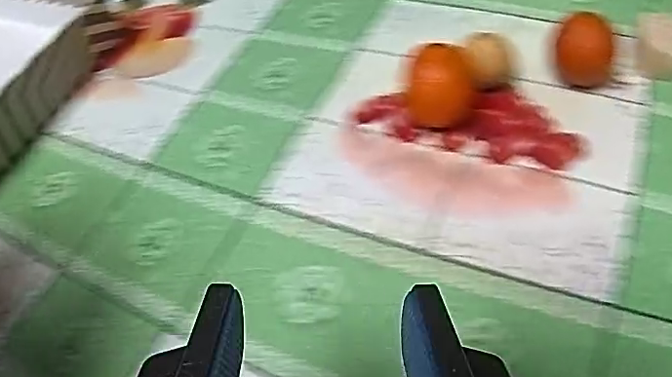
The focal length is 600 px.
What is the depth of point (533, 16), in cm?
27.7
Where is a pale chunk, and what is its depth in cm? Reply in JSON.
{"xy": [662, 48], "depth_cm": 21.9}
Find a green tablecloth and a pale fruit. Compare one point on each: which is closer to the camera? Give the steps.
Green tablecloth: at (649, 239), depth ≈ 18.3 cm
Pale fruit: at (491, 56), depth ≈ 23.2 cm
Compare the depths: 18.3 < 23.2
Closer to the camera: green tablecloth
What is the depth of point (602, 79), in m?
0.226
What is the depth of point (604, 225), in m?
0.192
